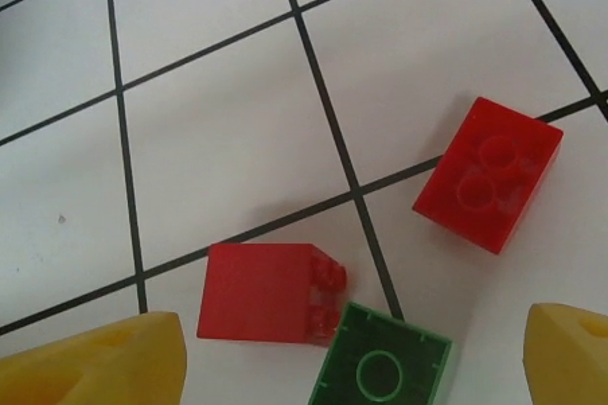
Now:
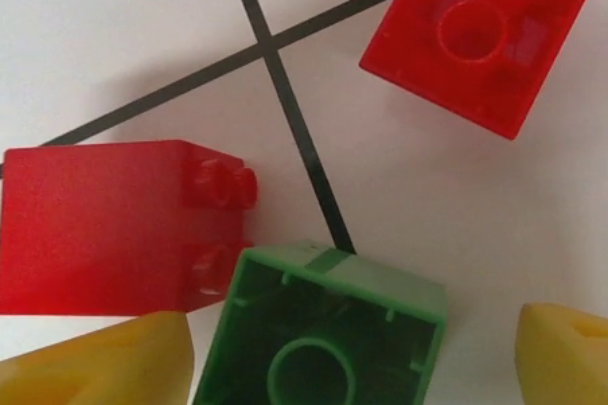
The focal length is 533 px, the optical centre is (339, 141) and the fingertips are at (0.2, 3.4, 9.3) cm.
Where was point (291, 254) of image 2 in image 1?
[371, 306]
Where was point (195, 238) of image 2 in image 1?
[314, 302]
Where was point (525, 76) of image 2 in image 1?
[505, 219]
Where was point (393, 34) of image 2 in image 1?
[432, 192]
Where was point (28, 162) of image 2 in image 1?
[223, 251]
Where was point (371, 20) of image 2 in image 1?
[421, 182]
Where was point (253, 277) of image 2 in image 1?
[352, 315]
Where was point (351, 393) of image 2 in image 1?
[401, 380]
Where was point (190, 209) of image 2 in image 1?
[313, 285]
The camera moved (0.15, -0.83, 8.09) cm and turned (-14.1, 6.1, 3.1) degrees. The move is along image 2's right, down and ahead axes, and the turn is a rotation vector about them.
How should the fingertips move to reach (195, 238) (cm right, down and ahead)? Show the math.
Match in image 1: (314, 302)
Lens distortion: small
Without the rotation = (314, 302) rotated by (14.1, -6.1, -3.1) degrees = (264, 170)
Shift in x = 264 - 195 = 69 px
Pixels from centre = 264 - 339 = -75 px
Depth = (focal length * move right - pixels from centre * move ahead) / shift = (533 * 0.15 - (-75) * 8.09) / 69 = (79.95 - (-606.75)) / 69 = 686.7 / 69 = 10.0 cm
Right of the camera = (x - centre x) * depth / focal length = (195 - 339) * 10.0 / 533 = -2.7 cm
Down from the camera = (y - centre y) * depth / focal length = (238 - 141) * 10.0 / 533 = 1.8 cm
Offset = (right, down, depth) - fingertips = (-2.7, 1.8, 10.0) - (0.2, 3.4, 9.3) = (-2.9, -1.6, 0.7) cm
If I closed now, would that point be between the fingertips? maybe
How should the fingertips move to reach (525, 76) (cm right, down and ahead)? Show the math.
Match in image 1: (505, 219)
Lens distortion: small
Without the rotation = (505, 219) rotated by (14.1, -6.1, -3.1) degrees = (444, 79)
Shift in x = 444 - 525 = -81 px
Pixels from centre = 444 - 339 = 105 px
Depth = (focal length * move right - pixels from centre * move ahead) / shift = (533 * 0.15 - 105 * 8.09) / (-81) = (79.95 - 849.45) / (-81) = -769.5 / (-81) = 9.5 cm
Right of the camera = (x - centre x) * depth / focal length = (525 - 339) * 9.5 / 533 = 3.3 cm
Down from the camera = (y - centre y) * depth / focal length = (76 - 141) * 9.5 / 533 = -1.2 cm
Offset = (right, down, depth) - fingertips = (3.3, -1.2, 9.5) - (0.2, 3.4, 9.3) = (3.1, -4.6, 0.2) cm
If I closed now, would that point be between the fingertips? no
